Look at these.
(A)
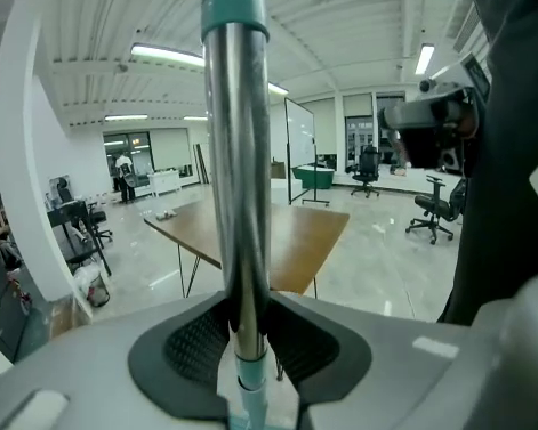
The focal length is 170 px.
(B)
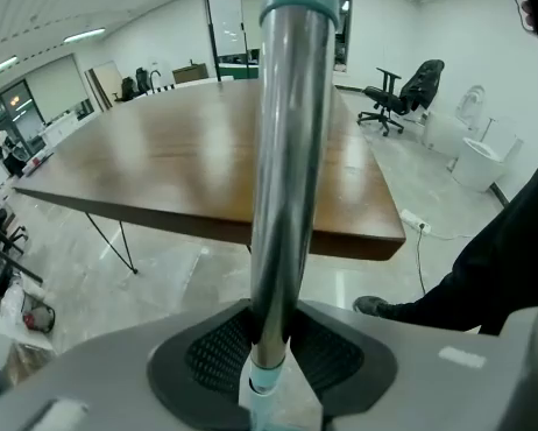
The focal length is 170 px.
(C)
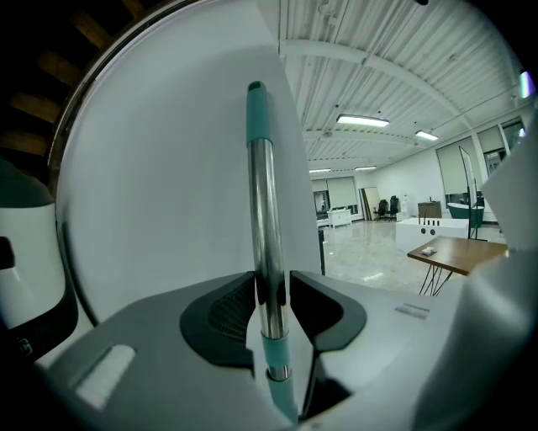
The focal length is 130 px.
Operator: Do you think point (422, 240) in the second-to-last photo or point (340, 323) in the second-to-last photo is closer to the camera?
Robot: point (340, 323) in the second-to-last photo
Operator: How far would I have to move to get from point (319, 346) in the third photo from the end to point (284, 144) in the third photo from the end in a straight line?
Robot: 5.59 meters
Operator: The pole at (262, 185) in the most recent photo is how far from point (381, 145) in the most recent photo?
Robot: 5.19 meters
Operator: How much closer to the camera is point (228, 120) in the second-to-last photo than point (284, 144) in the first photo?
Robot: 4.91 meters
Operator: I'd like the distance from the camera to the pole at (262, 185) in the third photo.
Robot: 0.10 meters
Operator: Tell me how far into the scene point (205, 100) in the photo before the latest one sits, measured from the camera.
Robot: 0.33 meters
